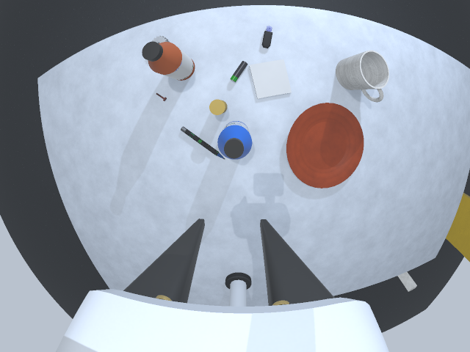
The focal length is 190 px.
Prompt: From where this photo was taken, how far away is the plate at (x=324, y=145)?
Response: 0.433 metres.

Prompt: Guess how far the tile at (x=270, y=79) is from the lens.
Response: 0.382 metres.

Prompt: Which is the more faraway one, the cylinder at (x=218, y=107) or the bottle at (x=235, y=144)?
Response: The cylinder.

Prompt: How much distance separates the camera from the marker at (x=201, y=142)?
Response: 0.433 metres.

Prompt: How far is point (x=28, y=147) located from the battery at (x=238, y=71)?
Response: 2.214 metres.

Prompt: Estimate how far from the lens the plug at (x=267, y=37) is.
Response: 0.342 metres.

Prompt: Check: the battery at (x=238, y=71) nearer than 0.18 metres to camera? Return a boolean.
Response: False

